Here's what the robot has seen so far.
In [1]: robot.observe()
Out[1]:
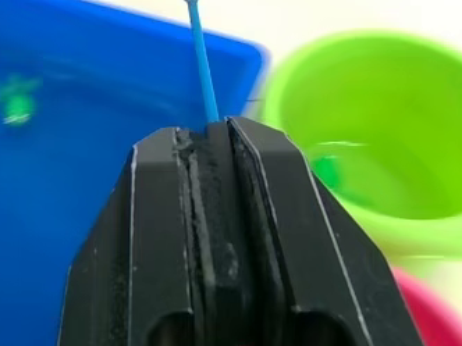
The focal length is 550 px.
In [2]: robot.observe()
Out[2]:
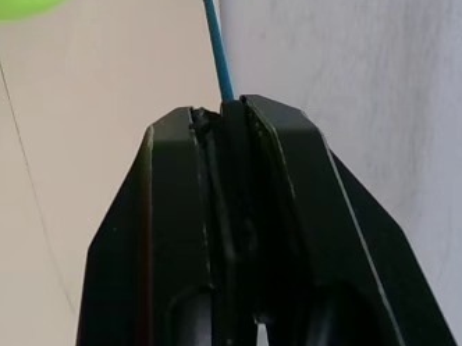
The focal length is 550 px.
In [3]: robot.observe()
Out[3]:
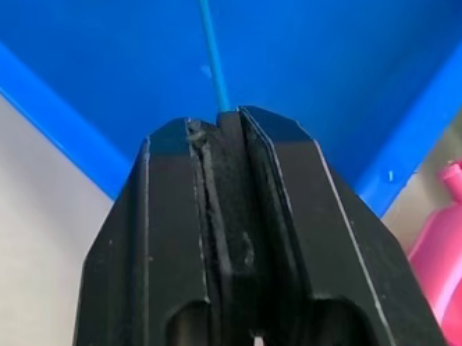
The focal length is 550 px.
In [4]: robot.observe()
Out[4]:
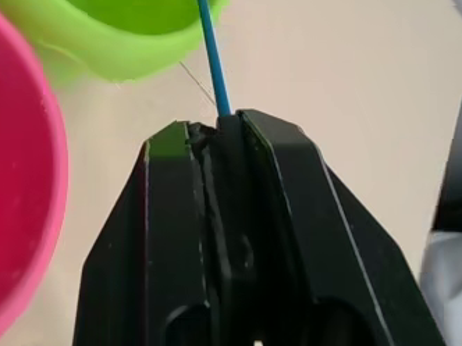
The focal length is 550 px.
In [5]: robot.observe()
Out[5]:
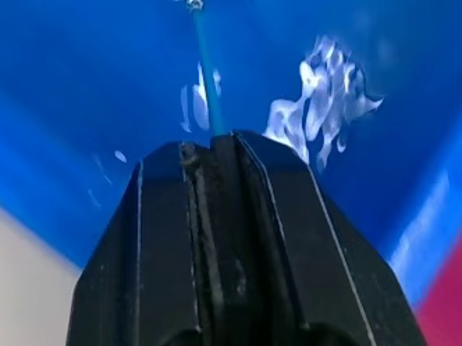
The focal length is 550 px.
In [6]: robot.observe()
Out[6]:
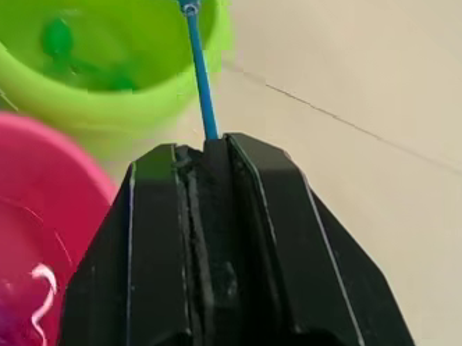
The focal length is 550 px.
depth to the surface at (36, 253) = 0.232 metres
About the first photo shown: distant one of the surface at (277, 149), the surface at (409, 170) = The surface at (409, 170)
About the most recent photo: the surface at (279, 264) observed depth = 0.064 metres
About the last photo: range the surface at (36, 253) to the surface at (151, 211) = 0.182 metres
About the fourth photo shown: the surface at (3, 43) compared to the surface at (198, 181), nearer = The surface at (198, 181)
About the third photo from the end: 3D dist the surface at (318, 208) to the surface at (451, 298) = 0.489 metres
